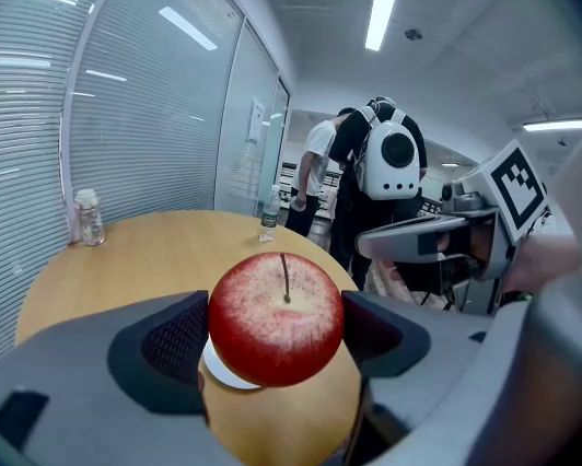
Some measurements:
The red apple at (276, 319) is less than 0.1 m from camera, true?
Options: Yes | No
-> Yes
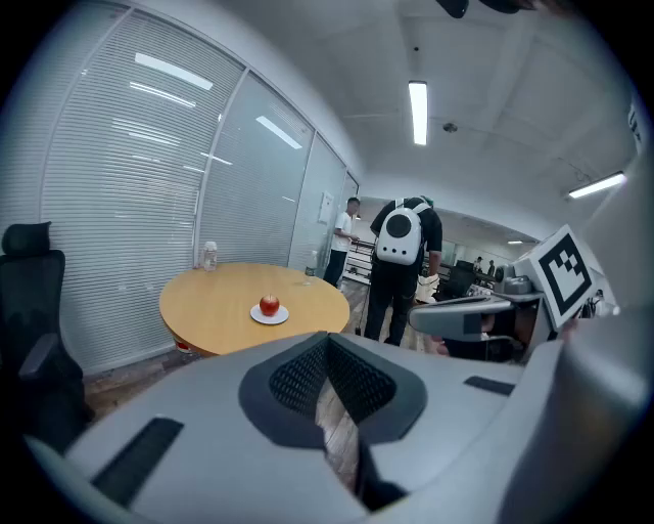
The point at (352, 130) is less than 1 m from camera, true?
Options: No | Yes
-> No
